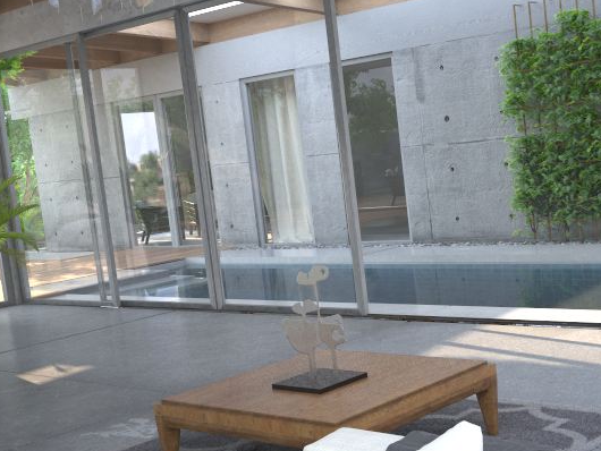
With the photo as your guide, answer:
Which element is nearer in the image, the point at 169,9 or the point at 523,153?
the point at 169,9

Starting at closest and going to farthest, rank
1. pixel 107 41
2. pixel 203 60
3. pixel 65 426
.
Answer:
pixel 65 426, pixel 203 60, pixel 107 41

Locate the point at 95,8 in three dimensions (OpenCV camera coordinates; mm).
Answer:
(-721, -771, 3694)

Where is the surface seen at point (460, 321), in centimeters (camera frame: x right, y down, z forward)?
(117, 70, 726)

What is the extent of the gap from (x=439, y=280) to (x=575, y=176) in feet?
7.31

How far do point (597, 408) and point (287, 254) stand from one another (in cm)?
429

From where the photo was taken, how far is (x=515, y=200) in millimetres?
11480

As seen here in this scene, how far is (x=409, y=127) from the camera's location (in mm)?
12747

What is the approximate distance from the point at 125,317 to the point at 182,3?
2.92 metres

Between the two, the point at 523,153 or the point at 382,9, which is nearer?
the point at 523,153

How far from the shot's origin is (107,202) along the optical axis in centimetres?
1038

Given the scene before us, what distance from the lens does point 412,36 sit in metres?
12.5

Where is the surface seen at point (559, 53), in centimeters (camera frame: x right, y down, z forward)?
(282, -188, 1078)

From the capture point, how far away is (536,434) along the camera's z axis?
436 cm

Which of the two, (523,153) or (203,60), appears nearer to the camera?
(203,60)

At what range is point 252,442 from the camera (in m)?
4.85

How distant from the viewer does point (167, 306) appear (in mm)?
9887

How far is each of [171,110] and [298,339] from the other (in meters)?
5.45

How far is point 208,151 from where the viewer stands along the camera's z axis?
30.0 ft

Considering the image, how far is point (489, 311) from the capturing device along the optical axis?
7.59 meters

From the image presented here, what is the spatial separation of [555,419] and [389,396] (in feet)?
3.24

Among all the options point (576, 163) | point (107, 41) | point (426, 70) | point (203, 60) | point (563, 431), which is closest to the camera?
point (563, 431)

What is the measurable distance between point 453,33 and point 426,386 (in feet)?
28.2
